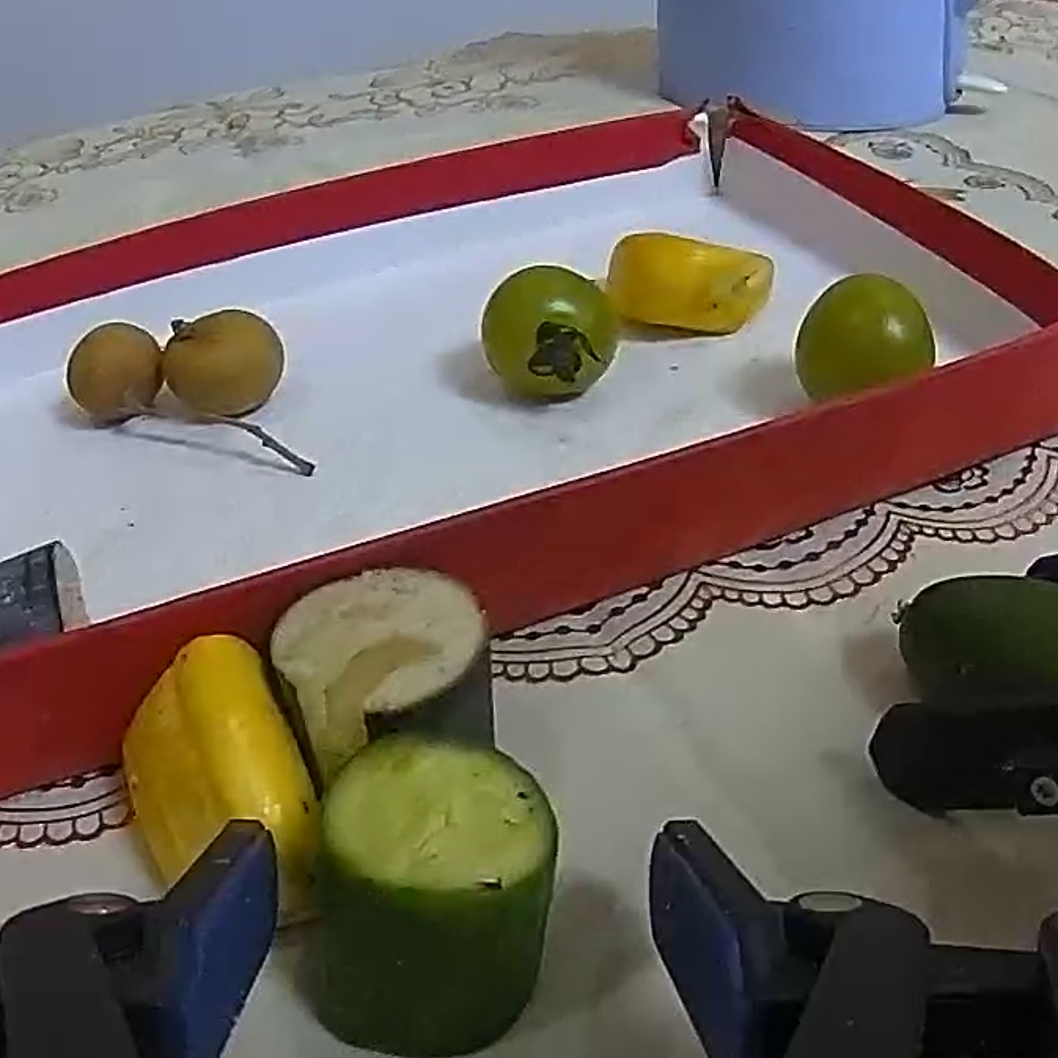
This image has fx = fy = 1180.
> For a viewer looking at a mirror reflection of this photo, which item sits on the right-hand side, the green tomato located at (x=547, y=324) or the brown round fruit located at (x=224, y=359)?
the brown round fruit
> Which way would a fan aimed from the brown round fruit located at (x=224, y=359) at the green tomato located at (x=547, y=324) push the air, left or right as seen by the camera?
right
